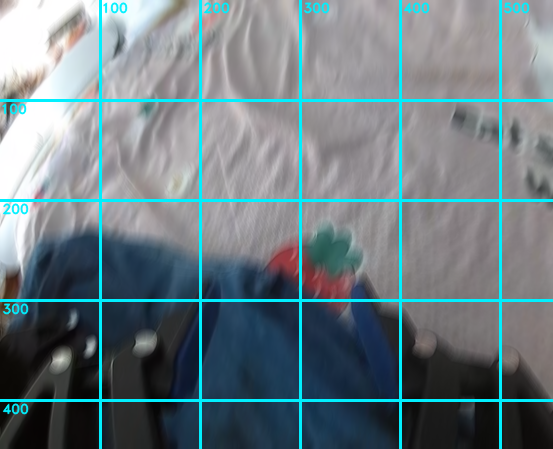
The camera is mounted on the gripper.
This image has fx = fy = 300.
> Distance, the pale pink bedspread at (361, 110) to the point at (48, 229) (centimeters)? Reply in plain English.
Just about 40.8 centimeters.
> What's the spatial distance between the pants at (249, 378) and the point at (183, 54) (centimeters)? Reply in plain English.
roughly 43.3 centimeters
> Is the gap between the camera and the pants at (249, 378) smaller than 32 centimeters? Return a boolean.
true
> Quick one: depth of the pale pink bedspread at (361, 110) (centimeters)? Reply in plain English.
Estimated at 20.1 centimeters.
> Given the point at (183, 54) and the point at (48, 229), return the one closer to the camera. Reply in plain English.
The point at (48, 229) is in front.
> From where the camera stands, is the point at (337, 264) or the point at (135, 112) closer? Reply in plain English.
The point at (337, 264) is closer.
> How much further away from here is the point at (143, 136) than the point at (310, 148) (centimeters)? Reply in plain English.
The point at (143, 136) is farther by 11.2 centimeters.
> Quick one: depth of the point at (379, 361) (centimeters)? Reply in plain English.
7.9 centimeters.
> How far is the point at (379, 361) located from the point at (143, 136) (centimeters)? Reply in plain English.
That's roughly 33.7 centimeters.
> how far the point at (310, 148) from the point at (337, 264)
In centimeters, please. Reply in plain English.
~8.7 centimeters
